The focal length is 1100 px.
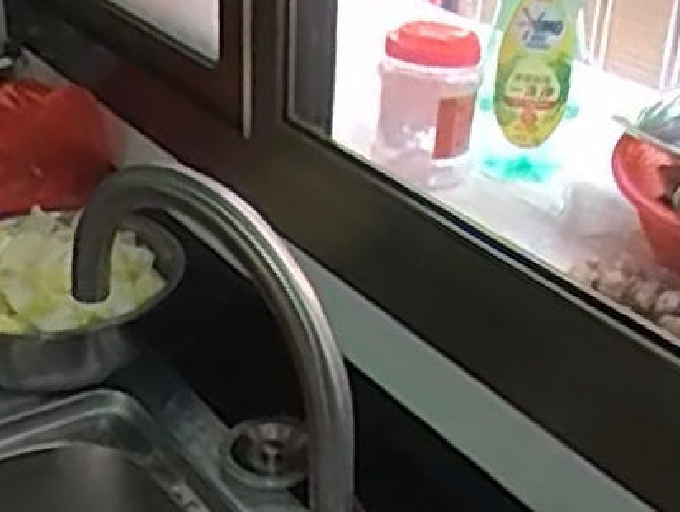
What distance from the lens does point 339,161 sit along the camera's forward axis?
78.6 cm

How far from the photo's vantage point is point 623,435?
62.3 cm

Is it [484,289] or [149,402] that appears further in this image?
[149,402]

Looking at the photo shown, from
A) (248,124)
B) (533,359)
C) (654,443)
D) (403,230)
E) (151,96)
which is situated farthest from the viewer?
(151,96)

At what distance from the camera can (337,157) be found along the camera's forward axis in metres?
0.786

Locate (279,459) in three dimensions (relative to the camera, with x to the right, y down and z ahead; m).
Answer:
(-0.048, 0.164, 0.885)

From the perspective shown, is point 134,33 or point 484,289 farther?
point 134,33

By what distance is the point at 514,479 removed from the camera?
0.727 m

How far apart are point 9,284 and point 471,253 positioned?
0.432 metres

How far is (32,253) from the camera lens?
94.3 cm

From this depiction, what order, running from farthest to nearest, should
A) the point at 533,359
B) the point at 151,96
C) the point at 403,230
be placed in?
the point at 151,96 > the point at 403,230 > the point at 533,359

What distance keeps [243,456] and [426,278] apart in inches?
9.83

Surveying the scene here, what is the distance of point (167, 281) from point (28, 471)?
0.692 feet

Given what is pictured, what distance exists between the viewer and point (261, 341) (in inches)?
38.93

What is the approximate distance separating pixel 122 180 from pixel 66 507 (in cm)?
46.5

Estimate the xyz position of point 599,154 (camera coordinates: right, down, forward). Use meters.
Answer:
(0.214, -0.084, 0.903)

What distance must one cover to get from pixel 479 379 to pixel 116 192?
291 mm

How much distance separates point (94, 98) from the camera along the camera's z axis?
3.638 feet

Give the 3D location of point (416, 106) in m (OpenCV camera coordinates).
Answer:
(0.064, -0.125, 0.916)

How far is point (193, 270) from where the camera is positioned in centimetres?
101.9

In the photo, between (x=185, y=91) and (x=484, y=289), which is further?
(x=185, y=91)

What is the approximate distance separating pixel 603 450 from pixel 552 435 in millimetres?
47

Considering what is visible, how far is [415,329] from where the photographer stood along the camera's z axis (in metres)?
0.778
